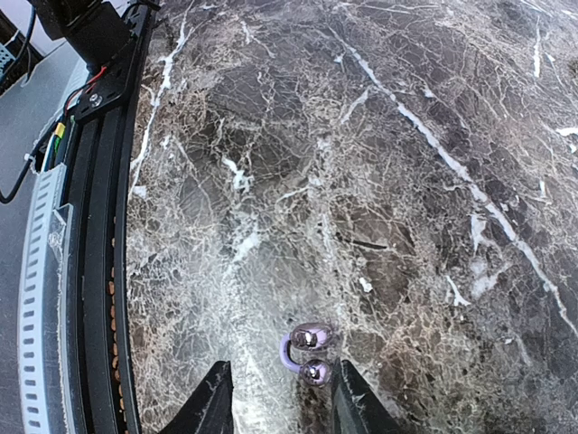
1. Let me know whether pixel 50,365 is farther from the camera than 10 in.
No.
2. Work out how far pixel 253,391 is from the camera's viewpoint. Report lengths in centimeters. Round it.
13 cm or so.
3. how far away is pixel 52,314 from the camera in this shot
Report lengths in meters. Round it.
About 0.17 m.
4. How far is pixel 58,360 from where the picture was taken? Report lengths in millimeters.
Approximately 159 mm.
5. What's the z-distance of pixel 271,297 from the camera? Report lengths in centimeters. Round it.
It's about 15 cm away.
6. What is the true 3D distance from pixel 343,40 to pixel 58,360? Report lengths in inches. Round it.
~13 in
